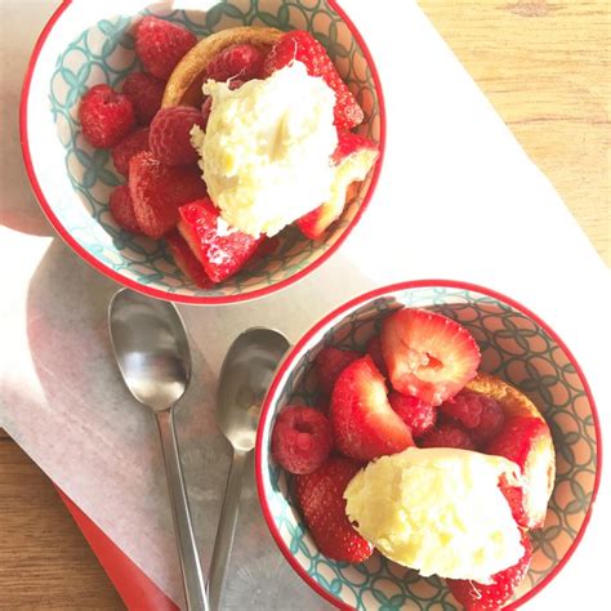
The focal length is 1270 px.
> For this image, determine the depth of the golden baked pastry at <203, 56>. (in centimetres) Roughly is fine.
It's roughly 46 centimetres from the lens.
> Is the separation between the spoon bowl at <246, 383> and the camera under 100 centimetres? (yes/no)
Yes.
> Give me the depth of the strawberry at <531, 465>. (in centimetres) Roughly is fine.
44 centimetres.
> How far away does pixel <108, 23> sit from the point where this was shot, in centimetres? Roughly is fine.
Somewhere near 47 centimetres.
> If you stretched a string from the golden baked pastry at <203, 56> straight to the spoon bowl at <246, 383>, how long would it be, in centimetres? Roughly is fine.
It's about 12 centimetres.
